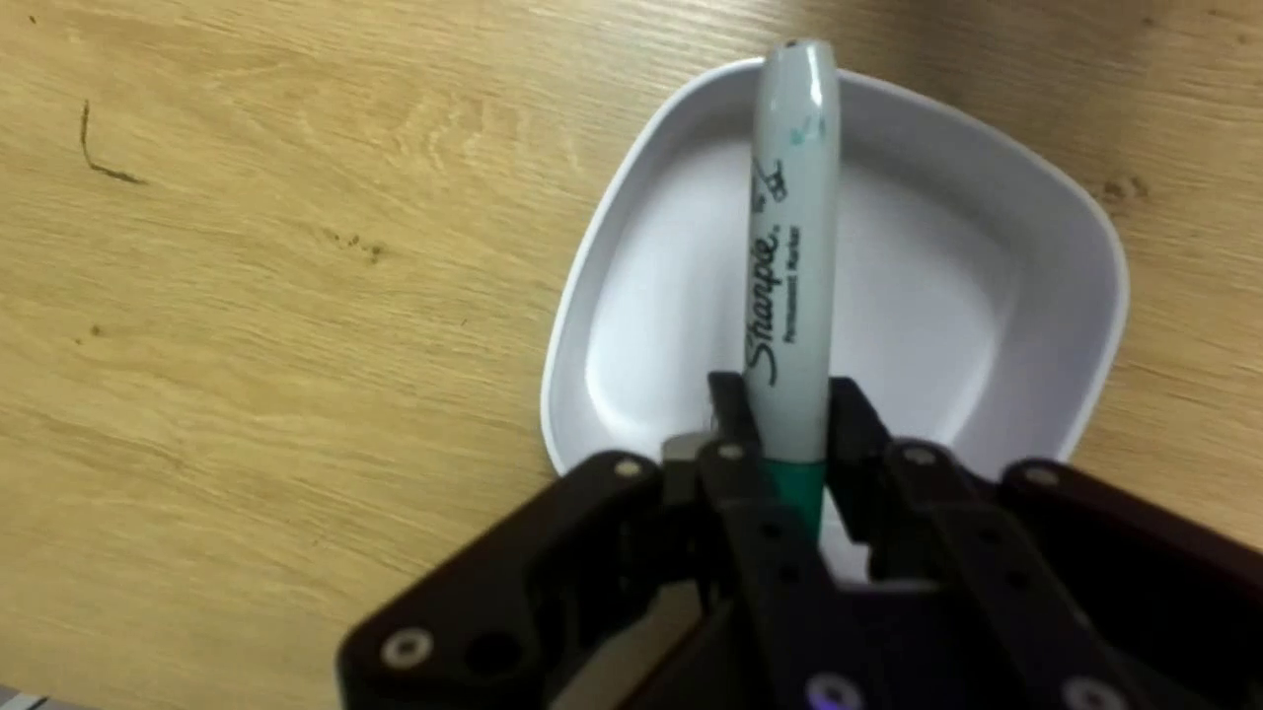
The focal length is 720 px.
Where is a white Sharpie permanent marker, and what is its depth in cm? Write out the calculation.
Location: (796, 247)
Opposite edges: (746, 286), (834, 289)
Apparent size = √((834 - 746)² + (289 - 286)²) = 88 px
Real size ≈ 1.8 cm
Distance = focal length · real size / apparent size = 720 · 1.8 / 88 = 14.7 cm
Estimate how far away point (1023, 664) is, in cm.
7.4
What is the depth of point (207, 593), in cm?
35.9
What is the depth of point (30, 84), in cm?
31.0
